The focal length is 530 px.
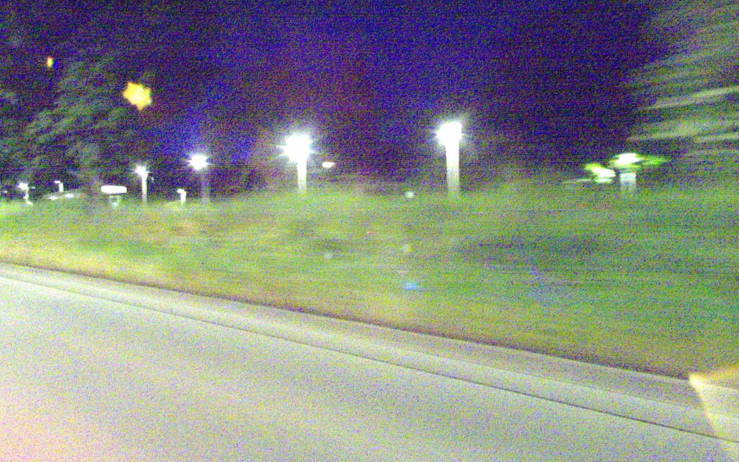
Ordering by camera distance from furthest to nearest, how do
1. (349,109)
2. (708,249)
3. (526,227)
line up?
(349,109), (526,227), (708,249)

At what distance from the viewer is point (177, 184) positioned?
2079 inches

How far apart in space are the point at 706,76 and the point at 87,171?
18.6m

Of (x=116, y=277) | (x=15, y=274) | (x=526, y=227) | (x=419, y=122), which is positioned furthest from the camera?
(x=419, y=122)

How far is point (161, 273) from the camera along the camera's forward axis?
9440mm

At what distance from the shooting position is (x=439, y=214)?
8553 mm

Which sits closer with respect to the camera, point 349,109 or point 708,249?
point 708,249

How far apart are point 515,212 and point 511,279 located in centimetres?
147

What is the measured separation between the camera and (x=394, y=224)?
8.85m

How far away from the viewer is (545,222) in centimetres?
737

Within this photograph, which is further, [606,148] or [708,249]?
[606,148]

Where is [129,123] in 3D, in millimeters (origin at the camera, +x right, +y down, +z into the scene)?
(-6676, -2892, 14409)

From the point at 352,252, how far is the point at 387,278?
183 centimetres

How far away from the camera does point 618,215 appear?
23.0 feet

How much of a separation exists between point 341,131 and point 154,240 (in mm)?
25843

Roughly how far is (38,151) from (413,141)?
22.2 metres

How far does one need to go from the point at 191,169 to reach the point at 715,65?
240 ft

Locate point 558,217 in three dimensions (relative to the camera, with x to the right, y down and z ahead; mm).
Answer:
(2361, -167, 6819)

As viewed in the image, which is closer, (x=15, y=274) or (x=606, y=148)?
(x=15, y=274)

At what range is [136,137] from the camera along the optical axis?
1685cm

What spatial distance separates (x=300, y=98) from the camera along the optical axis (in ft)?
110

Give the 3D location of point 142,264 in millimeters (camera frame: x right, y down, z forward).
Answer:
(-4230, 613, 9804)

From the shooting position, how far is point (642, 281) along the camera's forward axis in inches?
214
